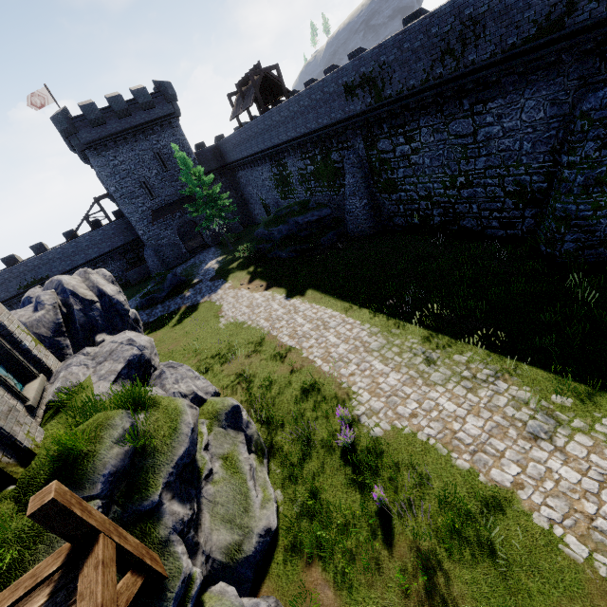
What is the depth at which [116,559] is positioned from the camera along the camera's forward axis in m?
4.79

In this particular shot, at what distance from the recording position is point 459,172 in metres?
15.9

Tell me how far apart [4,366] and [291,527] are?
8807 millimetres

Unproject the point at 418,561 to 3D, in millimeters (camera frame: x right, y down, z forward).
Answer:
(2324, 5193, 6121)

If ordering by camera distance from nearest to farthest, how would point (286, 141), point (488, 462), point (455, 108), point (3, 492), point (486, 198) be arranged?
point (3, 492) < point (488, 462) < point (455, 108) < point (486, 198) < point (286, 141)

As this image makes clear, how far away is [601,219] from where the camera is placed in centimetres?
1103

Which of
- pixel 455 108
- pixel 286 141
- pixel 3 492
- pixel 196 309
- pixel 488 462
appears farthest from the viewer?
pixel 286 141

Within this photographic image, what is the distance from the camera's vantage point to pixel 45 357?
9844 millimetres

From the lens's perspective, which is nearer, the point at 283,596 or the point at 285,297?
the point at 283,596

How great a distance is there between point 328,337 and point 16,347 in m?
10.7

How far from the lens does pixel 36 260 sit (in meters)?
32.4

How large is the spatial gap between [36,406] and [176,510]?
16.3 feet

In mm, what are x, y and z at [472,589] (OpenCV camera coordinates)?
(3088, 5215, 5535)

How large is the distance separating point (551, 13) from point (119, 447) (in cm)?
1790

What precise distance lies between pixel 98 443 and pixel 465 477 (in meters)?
8.14

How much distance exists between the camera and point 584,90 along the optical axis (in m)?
10.8

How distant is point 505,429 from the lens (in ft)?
25.3

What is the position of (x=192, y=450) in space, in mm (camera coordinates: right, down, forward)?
(-2588, 3402, 7047)

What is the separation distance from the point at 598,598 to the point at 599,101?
1370 cm

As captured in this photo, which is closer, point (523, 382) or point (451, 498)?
point (451, 498)

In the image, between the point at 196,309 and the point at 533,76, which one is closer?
the point at 533,76

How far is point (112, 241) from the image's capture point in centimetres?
3556

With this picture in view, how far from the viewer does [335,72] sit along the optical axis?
18.2m
